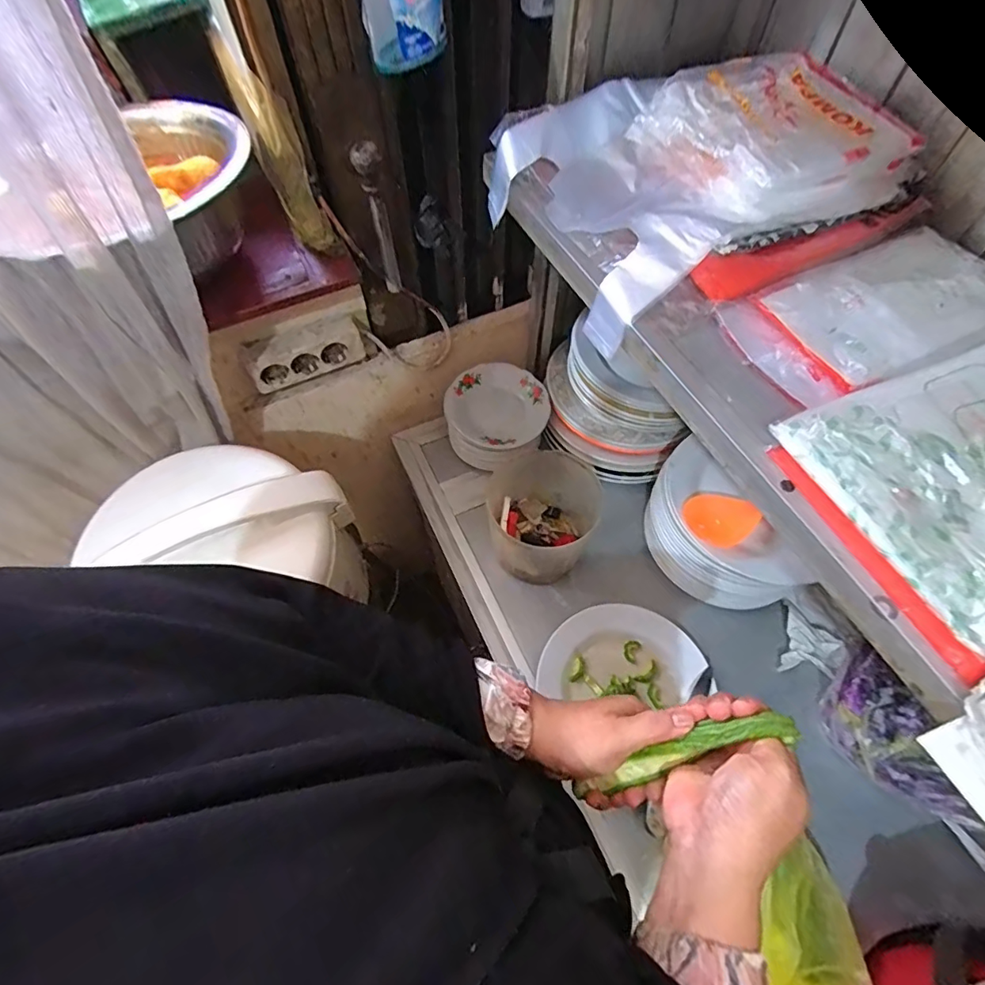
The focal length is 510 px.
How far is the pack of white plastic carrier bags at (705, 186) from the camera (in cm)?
45.9
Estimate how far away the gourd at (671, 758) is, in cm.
35.6
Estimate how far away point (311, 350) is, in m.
0.664
